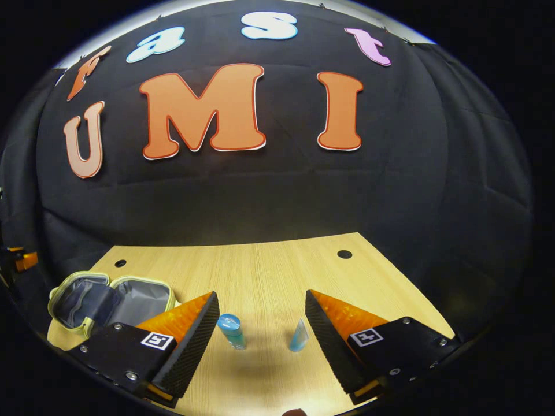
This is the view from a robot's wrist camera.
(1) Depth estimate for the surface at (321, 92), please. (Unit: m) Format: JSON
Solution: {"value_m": 0.459}
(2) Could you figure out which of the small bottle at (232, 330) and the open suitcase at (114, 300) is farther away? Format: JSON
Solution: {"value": "open suitcase"}
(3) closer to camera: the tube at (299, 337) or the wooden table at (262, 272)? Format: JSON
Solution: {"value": "tube"}
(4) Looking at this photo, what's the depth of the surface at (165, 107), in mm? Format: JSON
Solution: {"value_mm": 391}
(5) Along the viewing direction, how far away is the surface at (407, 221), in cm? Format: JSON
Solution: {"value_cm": 73.6}
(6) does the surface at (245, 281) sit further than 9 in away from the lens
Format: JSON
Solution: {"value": true}
